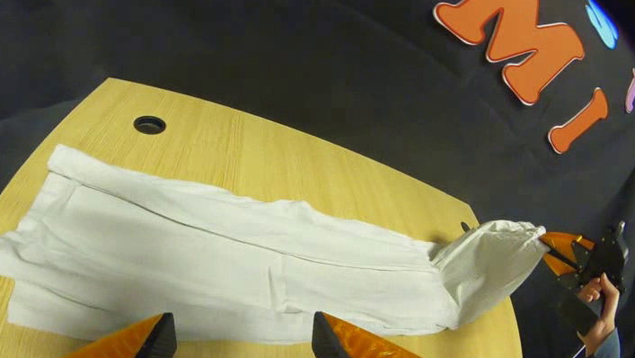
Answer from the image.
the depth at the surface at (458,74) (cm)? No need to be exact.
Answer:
About 48 cm.
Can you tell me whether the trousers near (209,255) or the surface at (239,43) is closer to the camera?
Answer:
The trousers near (209,255).
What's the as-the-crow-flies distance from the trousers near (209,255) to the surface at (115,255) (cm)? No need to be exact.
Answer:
About 11 cm.
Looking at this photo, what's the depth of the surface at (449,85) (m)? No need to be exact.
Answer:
About 0.50 m.
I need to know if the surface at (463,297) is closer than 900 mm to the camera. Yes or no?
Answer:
Yes.
